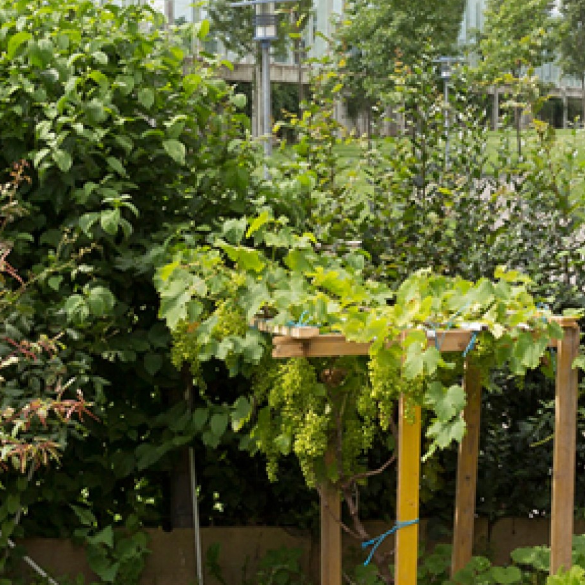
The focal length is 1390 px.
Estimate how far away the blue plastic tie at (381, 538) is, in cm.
453.5
